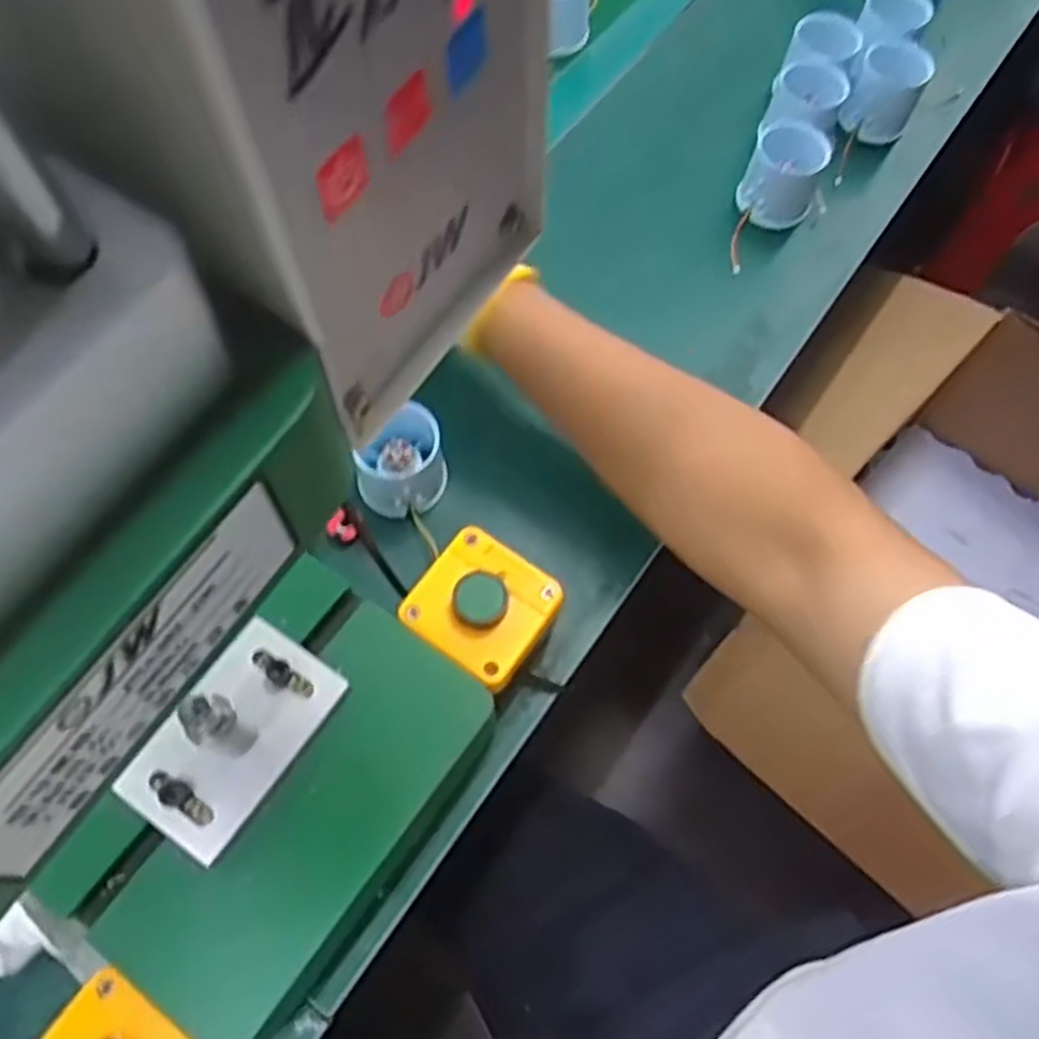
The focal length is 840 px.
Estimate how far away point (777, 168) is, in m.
0.599
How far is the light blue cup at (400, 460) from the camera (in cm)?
51.4
